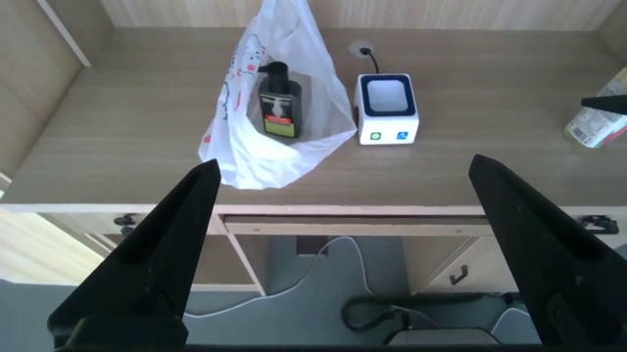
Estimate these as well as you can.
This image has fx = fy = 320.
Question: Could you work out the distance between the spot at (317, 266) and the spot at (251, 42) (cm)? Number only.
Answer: 86.1

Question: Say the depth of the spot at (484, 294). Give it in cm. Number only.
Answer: 112.4

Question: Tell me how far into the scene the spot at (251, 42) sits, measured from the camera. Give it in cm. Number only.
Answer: 47.1

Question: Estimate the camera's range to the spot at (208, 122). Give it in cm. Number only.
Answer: 59.0

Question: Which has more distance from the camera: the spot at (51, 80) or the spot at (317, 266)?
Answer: spot at (317, 266)

